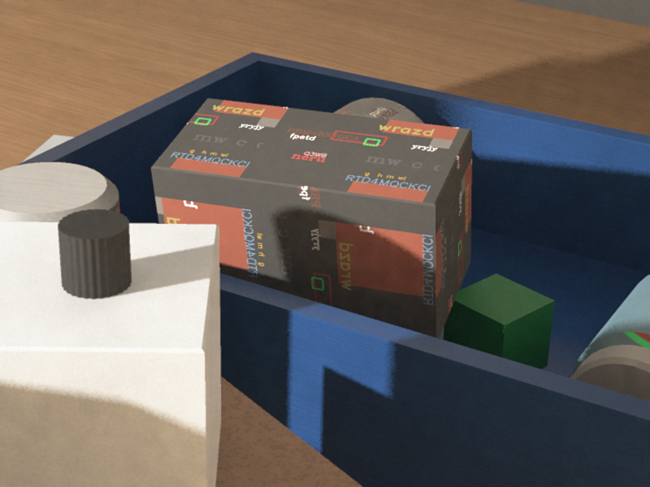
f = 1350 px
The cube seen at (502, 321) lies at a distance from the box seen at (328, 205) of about 9.7 centimetres.
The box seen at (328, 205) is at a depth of 55.9 centimetres.
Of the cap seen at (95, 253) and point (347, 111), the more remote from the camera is point (347, 111).
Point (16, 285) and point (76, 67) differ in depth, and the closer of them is point (16, 285).
